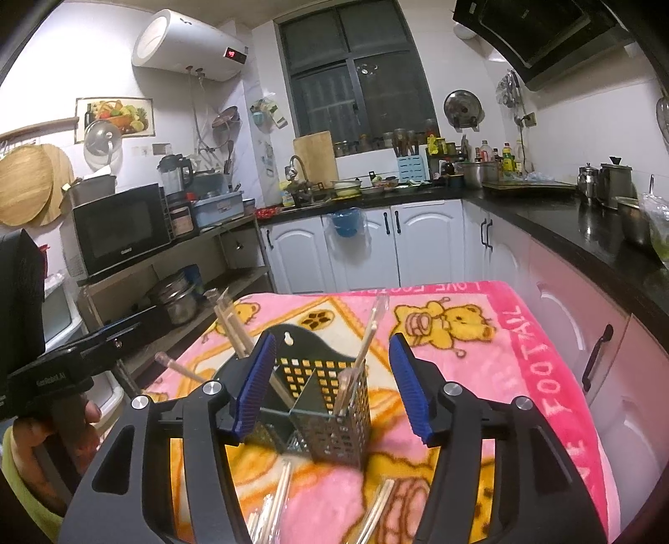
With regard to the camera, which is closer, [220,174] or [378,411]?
[378,411]

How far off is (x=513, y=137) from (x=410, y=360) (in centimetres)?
191.5

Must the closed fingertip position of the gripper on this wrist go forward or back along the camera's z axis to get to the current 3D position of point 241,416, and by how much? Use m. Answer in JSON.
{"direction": "back", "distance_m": 0.060}

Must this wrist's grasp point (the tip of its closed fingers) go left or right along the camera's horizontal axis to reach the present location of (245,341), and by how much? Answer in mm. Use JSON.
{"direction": "left", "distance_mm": 97}

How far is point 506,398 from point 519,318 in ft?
0.694

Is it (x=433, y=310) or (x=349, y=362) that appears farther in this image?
(x=433, y=310)

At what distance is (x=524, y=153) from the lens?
3.590 ft

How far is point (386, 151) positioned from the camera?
68.83 inches

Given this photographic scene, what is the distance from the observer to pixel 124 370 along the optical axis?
67.7cm

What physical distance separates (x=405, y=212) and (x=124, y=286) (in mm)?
1577

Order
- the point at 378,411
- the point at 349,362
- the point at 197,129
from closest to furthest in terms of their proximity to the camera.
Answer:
the point at 349,362
the point at 378,411
the point at 197,129

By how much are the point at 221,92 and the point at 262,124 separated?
473mm

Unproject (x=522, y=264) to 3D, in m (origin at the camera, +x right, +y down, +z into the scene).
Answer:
(0.524, -0.029, 0.565)

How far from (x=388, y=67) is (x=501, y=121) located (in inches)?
39.02

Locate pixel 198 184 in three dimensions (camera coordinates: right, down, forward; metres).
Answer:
(-0.792, -0.536, 1.310)

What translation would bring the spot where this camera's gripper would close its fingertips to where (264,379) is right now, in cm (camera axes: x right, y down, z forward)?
(-2.9, 0.7, -3.1)

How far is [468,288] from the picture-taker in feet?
1.915

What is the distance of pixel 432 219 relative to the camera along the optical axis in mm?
1318

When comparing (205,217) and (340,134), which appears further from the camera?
(340,134)

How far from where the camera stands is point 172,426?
0.061 metres

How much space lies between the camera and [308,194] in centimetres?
185.6

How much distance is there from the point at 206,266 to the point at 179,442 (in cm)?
150.2

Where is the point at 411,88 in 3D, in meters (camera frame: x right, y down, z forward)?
(0.626, -1.466, 1.556)

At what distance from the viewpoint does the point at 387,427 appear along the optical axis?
0.289m

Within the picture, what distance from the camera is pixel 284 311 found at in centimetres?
67.3

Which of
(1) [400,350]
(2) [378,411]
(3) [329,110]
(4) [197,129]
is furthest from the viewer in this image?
(3) [329,110]

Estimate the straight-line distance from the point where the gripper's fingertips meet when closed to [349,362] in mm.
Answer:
153
